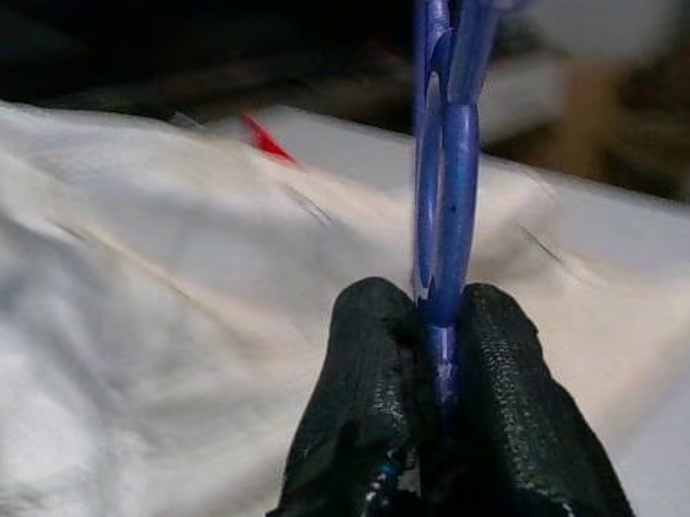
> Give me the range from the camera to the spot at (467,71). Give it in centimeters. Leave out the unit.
7
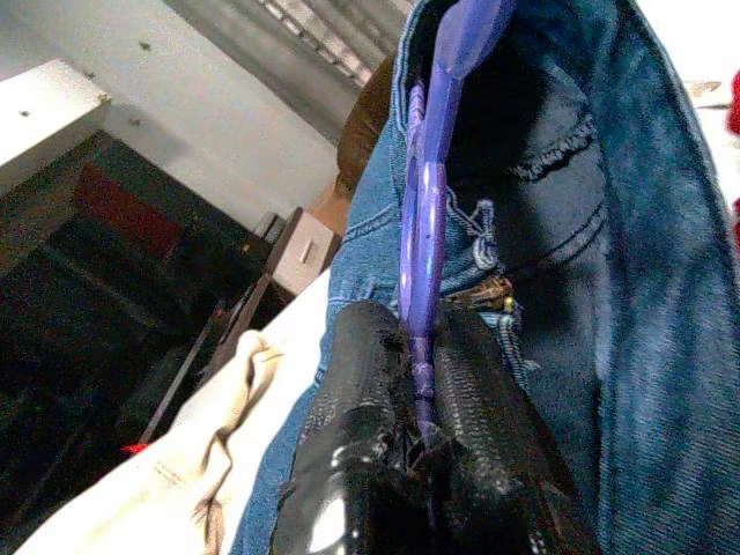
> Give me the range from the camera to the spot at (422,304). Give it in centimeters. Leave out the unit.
8
